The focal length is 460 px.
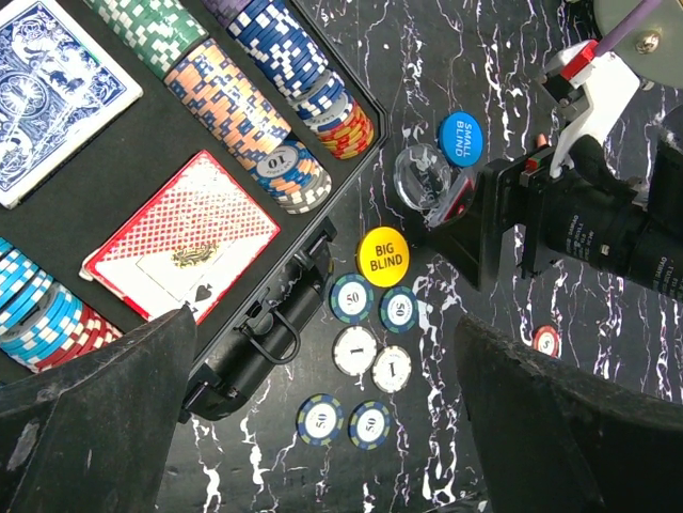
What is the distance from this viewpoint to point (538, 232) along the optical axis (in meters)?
0.321

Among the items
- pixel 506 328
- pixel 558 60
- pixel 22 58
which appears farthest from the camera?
pixel 506 328

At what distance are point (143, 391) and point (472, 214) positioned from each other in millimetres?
282

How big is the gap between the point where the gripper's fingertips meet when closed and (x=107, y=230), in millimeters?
151

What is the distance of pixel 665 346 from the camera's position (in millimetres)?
629

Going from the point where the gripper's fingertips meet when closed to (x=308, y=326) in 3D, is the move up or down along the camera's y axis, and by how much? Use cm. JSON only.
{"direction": "down", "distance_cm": 3.5}

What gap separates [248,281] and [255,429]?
12.5cm

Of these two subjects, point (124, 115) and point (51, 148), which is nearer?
point (51, 148)

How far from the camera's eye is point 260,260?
0.282m

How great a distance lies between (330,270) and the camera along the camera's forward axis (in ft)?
1.133

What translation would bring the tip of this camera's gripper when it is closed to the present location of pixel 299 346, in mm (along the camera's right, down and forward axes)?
(-23, 45, 177)

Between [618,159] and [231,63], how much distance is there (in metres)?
0.507

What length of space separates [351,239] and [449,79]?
0.604 feet

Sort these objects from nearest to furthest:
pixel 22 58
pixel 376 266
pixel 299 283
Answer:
pixel 22 58 → pixel 299 283 → pixel 376 266

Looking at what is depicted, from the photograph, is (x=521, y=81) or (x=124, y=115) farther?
(x=521, y=81)

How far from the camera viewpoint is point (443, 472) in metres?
0.428

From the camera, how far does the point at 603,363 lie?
557mm

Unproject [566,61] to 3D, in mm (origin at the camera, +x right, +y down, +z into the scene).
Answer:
(136, -118, 282)

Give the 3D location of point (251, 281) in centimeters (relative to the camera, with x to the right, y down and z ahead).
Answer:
(-5.5, 1.5, 28.0)

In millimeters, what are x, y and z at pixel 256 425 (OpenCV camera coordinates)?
(-63, 125, 336)

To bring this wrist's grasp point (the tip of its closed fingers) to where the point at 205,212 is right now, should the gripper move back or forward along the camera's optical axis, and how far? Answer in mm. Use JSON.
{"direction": "forward", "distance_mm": 106}

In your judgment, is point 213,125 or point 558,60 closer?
point 213,125

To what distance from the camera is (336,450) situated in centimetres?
37.1

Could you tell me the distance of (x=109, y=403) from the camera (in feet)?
0.295

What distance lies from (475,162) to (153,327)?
15.20 inches

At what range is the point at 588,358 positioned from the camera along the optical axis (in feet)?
1.771

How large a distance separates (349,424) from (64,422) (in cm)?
32.3
